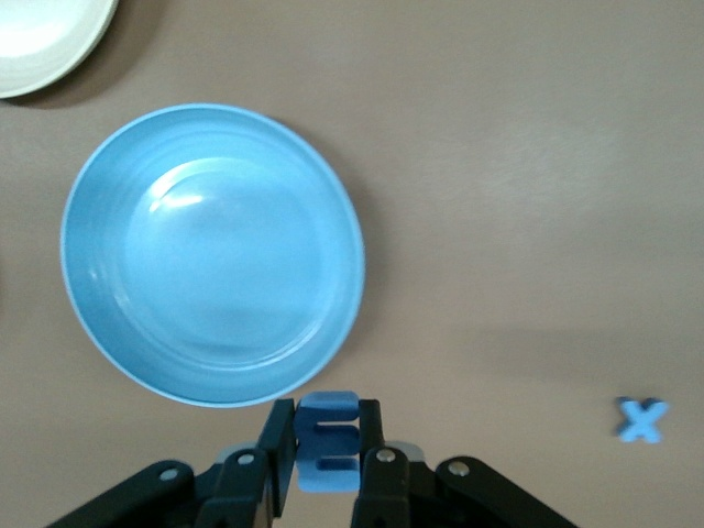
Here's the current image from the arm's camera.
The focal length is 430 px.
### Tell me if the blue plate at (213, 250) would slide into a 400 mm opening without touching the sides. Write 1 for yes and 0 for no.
1

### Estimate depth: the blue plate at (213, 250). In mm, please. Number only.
294

